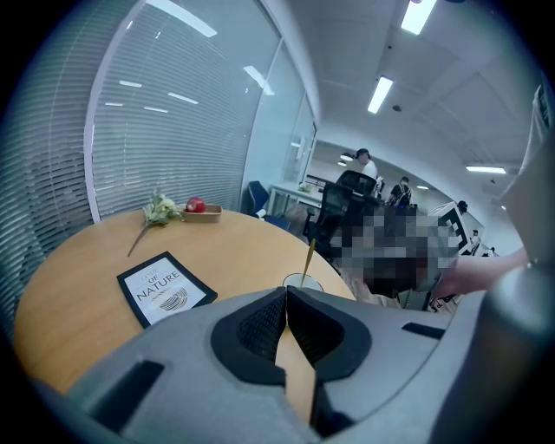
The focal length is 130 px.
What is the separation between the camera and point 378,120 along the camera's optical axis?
2.667 metres

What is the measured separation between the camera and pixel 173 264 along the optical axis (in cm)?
27.0

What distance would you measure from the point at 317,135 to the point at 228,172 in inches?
146.63

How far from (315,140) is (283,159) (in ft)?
7.928

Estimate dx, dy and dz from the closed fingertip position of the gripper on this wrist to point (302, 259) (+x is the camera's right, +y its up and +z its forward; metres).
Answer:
(0.068, -0.076, 0.336)

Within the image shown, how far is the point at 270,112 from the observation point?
111.1 centimetres

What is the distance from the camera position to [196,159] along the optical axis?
2.202ft

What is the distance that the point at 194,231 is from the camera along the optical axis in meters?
0.428

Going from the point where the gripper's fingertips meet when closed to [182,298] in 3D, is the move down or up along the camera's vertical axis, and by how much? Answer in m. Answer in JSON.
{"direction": "down", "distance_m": 0.100}

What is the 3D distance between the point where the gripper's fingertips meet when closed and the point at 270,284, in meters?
0.237

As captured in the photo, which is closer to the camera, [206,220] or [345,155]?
[206,220]

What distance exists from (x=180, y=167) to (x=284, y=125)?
4.707 ft

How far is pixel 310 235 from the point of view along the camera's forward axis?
127.5cm

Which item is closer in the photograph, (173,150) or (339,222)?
(173,150)

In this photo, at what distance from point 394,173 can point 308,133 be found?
3.082 meters

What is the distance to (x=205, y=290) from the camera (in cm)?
24.2

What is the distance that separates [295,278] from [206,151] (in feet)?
2.923

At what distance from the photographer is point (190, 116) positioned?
19.87 inches

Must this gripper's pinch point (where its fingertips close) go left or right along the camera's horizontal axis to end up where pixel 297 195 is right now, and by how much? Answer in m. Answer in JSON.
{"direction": "right", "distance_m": 0.217}

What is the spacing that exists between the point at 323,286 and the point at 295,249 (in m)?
0.181

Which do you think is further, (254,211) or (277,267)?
(254,211)

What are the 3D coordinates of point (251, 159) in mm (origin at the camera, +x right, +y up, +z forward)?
(-277, 613, 1185)

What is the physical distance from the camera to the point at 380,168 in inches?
133.94

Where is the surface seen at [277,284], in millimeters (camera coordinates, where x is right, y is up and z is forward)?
(-7, -161, 327)

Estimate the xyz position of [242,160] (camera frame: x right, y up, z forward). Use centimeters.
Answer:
(-33.8, 55.3, 107.7)

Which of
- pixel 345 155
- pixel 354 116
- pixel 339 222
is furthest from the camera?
pixel 345 155

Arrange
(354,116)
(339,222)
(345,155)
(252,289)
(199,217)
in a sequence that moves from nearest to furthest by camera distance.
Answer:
(252,289)
(199,217)
(339,222)
(354,116)
(345,155)
